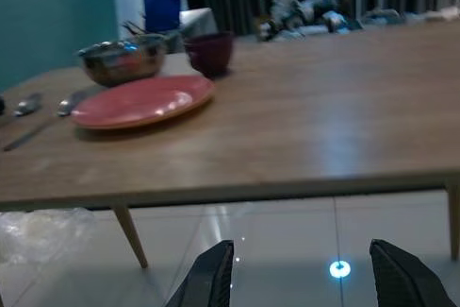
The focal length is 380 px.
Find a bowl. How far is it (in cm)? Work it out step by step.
Position in the image: (112, 63)
Edge pixels: (84, 70), (165, 50)
Span in the image = √((165 − 84)² + (70 − 50)²) = 83 px
Real span ≈ 15.9 cm
Depth = focal length × real span ÷ span in the image = 380 × 15.9 ÷ 83 = 72.8 cm
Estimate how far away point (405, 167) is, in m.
0.37
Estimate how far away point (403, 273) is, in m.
0.09
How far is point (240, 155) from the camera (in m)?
0.45
